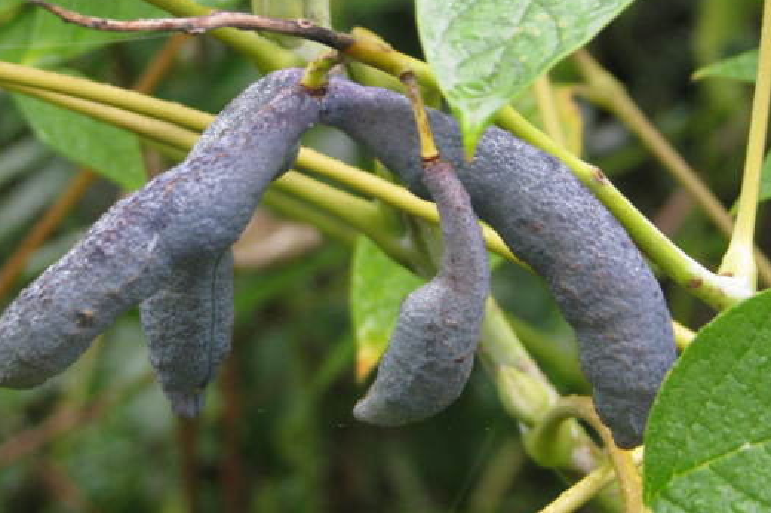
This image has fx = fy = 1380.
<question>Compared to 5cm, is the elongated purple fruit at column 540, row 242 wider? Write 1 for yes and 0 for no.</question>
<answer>0</answer>
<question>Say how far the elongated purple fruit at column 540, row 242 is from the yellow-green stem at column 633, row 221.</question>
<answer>4.6cm</answer>
